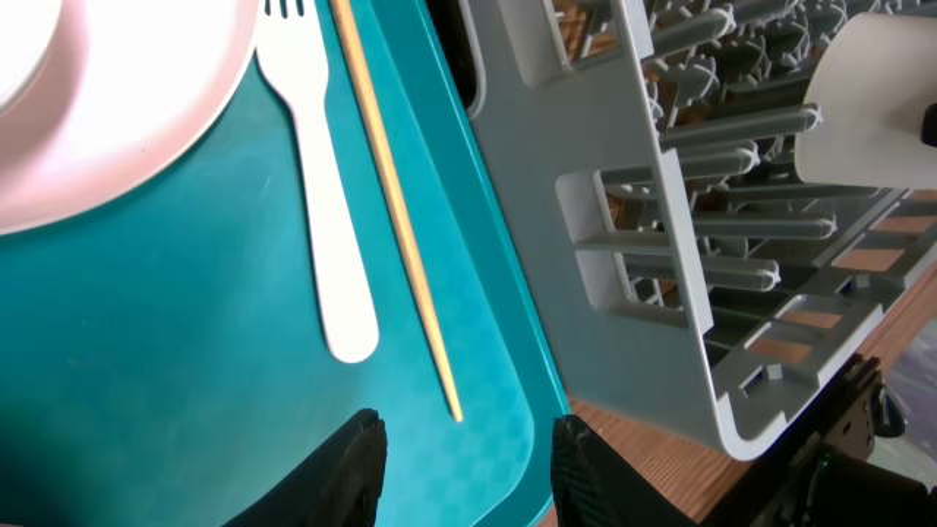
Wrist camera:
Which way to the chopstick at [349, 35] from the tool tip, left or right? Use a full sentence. Relative to my fingers, the chopstick at [349, 35] is on my left.
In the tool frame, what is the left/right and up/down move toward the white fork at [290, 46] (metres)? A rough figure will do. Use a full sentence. To center the white fork at [290, 46] on the tool axis, the gripper moves 0.07 m left and 0.07 m up.
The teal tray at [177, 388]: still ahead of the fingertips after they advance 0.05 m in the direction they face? Yes
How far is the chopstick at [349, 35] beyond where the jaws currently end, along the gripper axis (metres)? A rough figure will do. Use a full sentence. The chopstick at [349, 35] lies ahead of the gripper tips, along the gripper axis, by 0.14 m.
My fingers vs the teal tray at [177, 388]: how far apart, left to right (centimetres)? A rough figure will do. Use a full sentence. The horizontal offset in the image from the tool tip to the teal tray at [177, 388] is 11 cm left.
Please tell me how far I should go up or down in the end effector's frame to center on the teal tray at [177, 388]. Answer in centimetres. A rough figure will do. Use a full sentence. In the gripper's own frame, the vertical correction needed to align with the teal tray at [177, 388] is 5 cm down.
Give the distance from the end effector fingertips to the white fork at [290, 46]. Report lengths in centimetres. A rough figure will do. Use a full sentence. From the fingertips, the distance to the white fork at [290, 46] comes to 16 cm.
